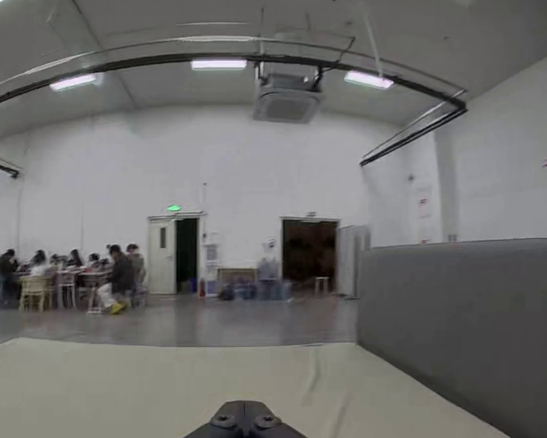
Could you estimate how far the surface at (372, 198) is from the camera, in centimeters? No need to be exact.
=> 794 centimeters
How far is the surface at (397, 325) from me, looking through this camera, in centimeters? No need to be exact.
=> 102 centimeters
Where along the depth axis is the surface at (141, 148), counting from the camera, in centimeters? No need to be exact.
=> 708 centimeters
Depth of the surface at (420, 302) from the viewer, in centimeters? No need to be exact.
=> 90 centimeters
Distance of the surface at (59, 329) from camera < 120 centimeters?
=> No
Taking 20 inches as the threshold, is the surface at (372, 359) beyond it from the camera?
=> Yes
